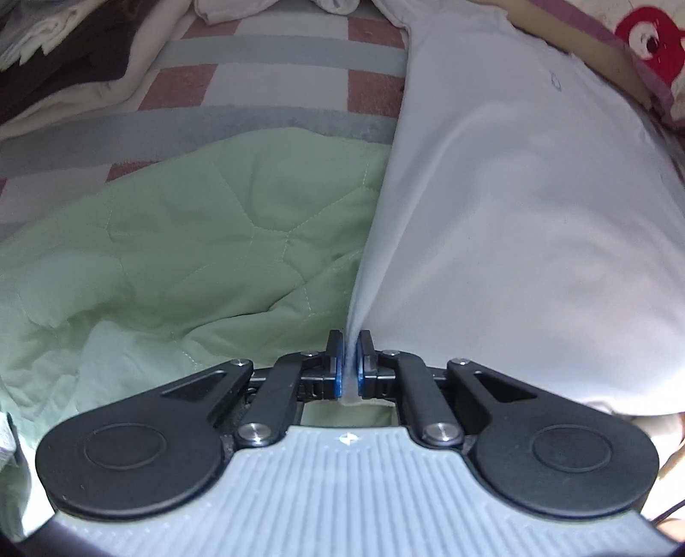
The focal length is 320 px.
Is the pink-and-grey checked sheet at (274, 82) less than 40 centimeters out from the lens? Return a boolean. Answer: True
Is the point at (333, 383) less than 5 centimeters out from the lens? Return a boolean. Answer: False
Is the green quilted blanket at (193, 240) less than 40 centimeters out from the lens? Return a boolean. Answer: True
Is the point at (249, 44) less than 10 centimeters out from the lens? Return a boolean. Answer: False
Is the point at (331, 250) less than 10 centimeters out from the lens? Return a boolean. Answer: False
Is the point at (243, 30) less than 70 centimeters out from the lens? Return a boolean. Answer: True
